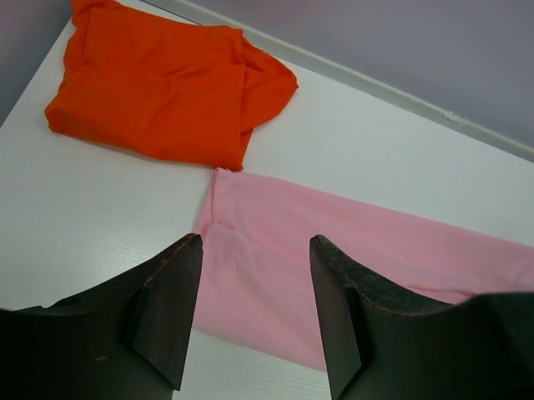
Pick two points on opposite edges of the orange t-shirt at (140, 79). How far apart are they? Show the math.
Physical span ~ 27.3 cm
Edge pixels: (64, 61), (277, 113)
Apparent span = sqrt((277 - 64)**2 + (113 - 61)**2) = 219 px
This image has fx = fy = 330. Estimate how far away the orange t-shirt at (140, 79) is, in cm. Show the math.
Distance from the camera = focal length * physical span / apparent span = 330 * 27.3 / 219 = 41.1 cm
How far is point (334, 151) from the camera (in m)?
0.471
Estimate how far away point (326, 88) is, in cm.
50.2
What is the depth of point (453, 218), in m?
0.489
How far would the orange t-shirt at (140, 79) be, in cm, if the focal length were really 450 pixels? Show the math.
Distance from the camera = focal length * physical span / apparent span = 450 * 27.3 / 219 = 56.1 cm
